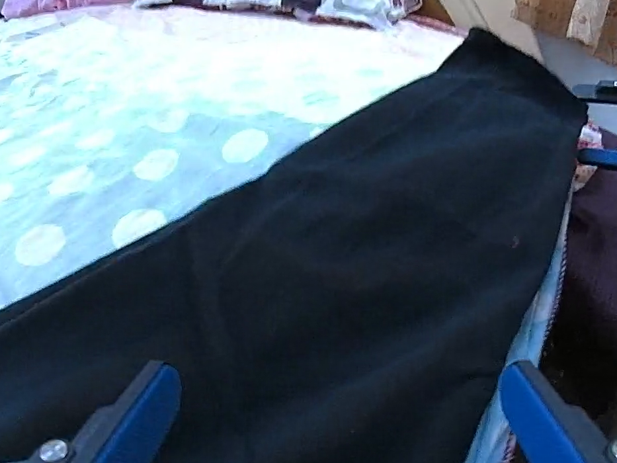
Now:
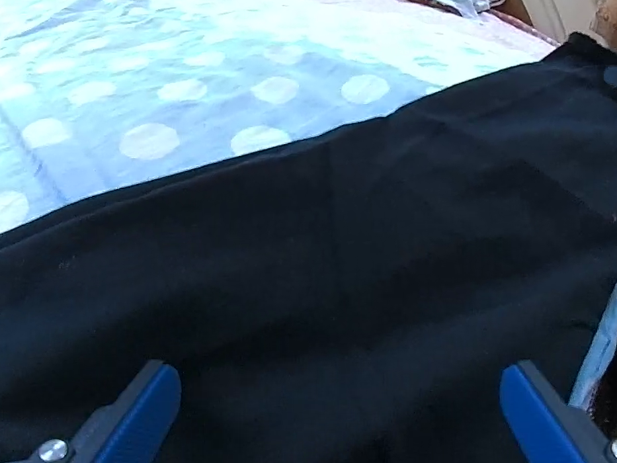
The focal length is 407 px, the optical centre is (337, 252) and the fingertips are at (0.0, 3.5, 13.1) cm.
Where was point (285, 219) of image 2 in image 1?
[146, 316]
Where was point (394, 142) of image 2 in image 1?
[261, 207]
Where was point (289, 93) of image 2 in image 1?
[169, 166]
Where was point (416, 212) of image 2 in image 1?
[281, 282]
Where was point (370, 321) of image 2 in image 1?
[237, 404]
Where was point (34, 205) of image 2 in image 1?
out of view
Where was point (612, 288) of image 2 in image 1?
[521, 316]
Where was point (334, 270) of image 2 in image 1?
[196, 358]
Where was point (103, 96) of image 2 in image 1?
[2, 201]
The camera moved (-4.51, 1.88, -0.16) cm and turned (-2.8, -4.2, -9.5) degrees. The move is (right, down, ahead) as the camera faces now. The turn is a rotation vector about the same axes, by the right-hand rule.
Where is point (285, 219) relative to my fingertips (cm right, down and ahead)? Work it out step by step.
Same point in image 1: (146, 316)
Lens distortion: too large to triangulate
Depth by eye ≈ 14.6 cm
Right of the camera = (x - centre x) * depth / focal length = (285 - 337) * 14.6 / 407 = -1.9 cm
Down from the camera = (y - centre y) * depth / focal length = (219 - 252) * 14.6 / 407 = -1.2 cm
From the fingertips = (right, down, depth) - fingertips = (-1.9, -1.2, 14.6) - (0.0, 3.5, 13.1) = (-1.9, -4.7, 1.5) cm
If I closed now, would that point be between the fingertips? no
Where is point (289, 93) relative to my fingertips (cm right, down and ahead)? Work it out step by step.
Same point in image 1: (169, 166)
Lens distortion: too large to triangulate
Depth by eye ≈ 23.8 cm
Right of the camera ≈ -3.0 cm
Down from the camera ≈ -9.9 cm
From the fingertips = (right, down, depth) - fingertips = (-3.0, -9.9, 23.8) - (0.0, 3.5, 13.1) = (-3.0, -13.4, 10.7) cm
If I closed now, would that point be between the fingertips? no
